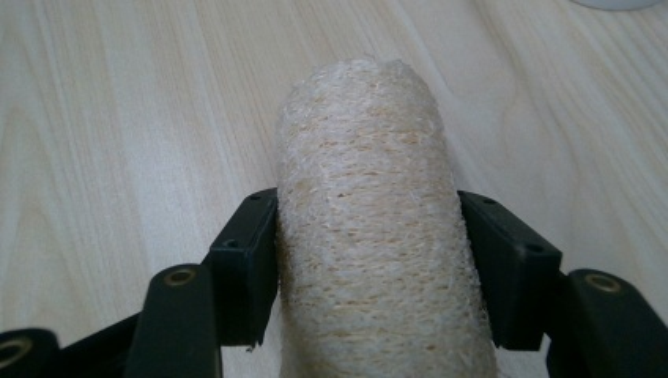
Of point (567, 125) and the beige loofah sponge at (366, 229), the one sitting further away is point (567, 125).
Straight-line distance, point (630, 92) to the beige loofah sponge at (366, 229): 5 inches.
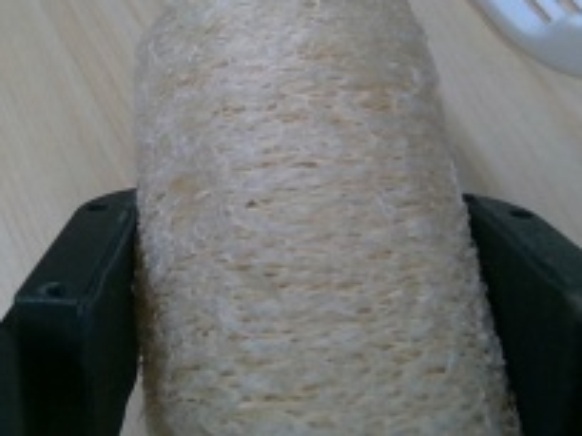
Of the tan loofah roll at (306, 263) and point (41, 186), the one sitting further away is point (41, 186).
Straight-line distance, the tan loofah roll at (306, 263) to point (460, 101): 4 inches.
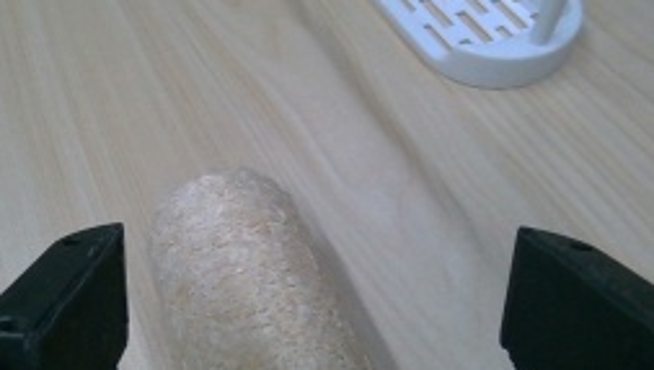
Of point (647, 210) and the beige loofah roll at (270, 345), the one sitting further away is point (647, 210).
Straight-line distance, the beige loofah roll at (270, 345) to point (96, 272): 2 inches.
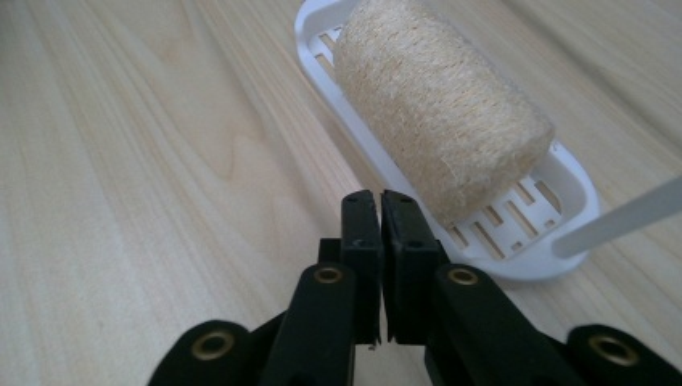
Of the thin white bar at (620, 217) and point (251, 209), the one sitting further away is point (251, 209).
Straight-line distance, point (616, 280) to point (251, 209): 6 inches.
